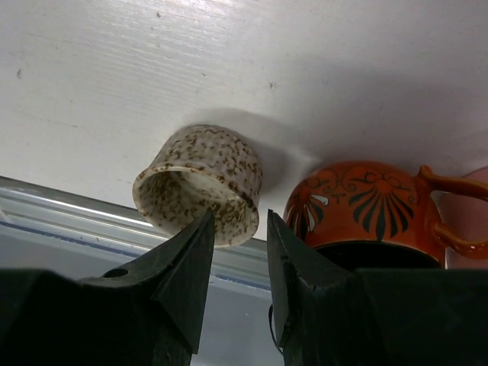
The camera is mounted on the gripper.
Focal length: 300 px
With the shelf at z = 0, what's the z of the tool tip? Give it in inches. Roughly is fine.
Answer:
2 inches
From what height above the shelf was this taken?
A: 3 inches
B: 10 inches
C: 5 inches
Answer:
C
